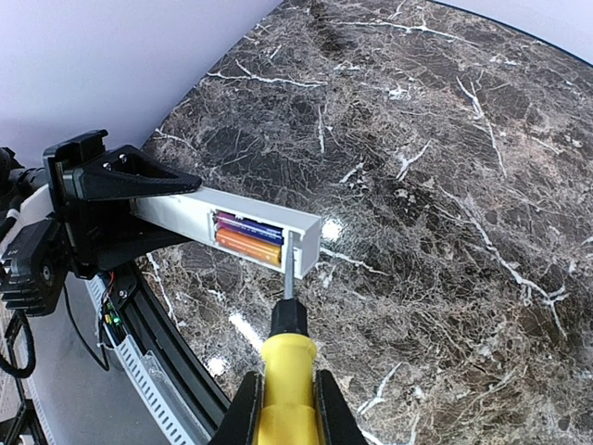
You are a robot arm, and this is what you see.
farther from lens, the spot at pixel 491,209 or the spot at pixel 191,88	spot at pixel 191,88
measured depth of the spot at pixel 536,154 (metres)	0.30
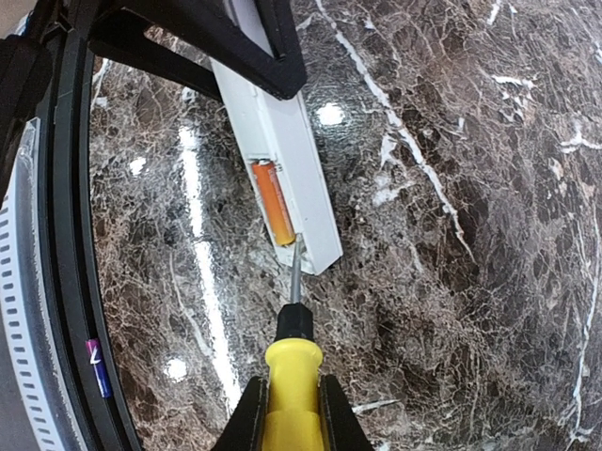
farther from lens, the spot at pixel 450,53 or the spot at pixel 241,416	spot at pixel 450,53
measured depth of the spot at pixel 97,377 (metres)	0.18
